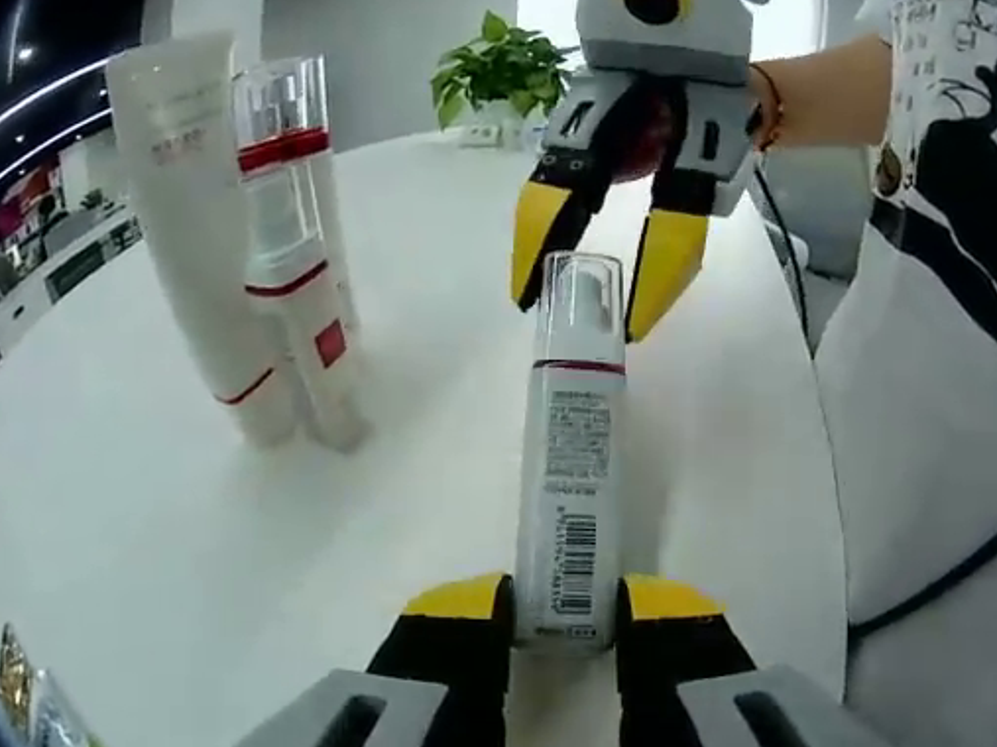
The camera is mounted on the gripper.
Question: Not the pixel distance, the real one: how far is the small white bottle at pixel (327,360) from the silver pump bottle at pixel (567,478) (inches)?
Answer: About 4.3 in

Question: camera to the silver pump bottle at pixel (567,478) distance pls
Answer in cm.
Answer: About 10.9 cm

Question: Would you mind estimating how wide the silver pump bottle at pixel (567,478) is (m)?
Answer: About 0.027 m

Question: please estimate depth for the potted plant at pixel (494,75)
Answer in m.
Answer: About 0.822 m

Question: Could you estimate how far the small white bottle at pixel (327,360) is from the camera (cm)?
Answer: About 15.1 cm

